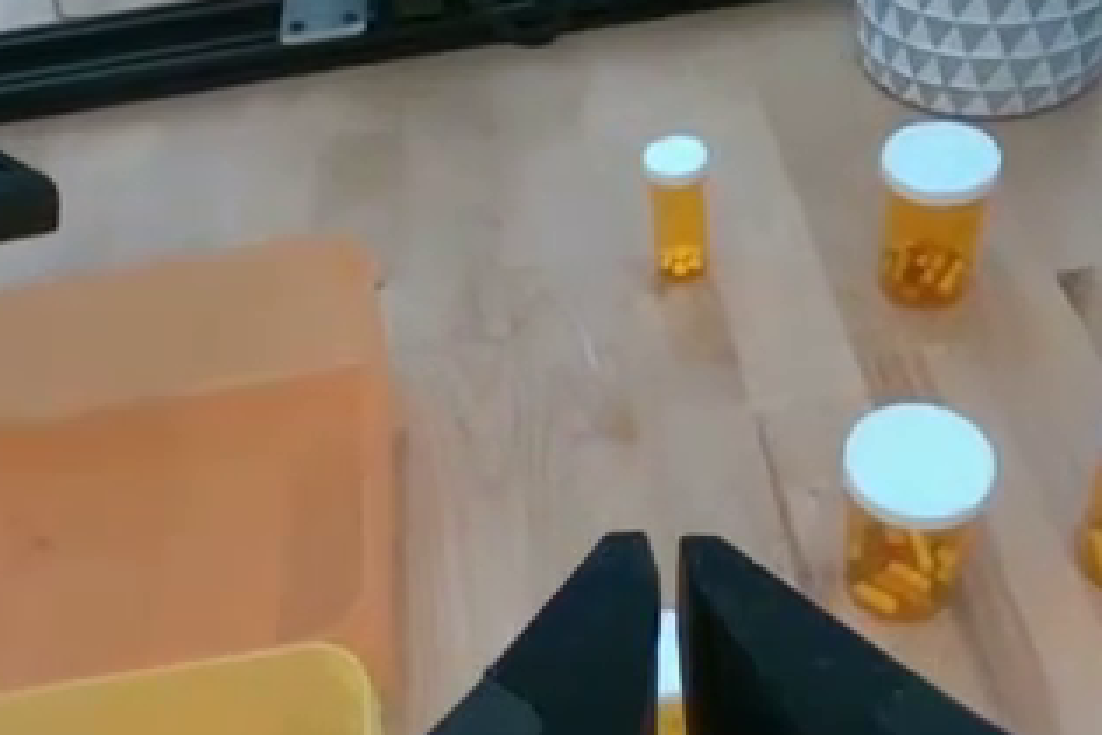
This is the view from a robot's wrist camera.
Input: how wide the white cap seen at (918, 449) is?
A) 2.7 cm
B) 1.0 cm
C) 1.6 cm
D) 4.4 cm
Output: D
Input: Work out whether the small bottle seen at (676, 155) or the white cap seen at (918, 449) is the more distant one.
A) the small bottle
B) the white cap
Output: A
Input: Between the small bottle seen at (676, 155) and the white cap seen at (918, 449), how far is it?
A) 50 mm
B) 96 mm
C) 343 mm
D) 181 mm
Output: D
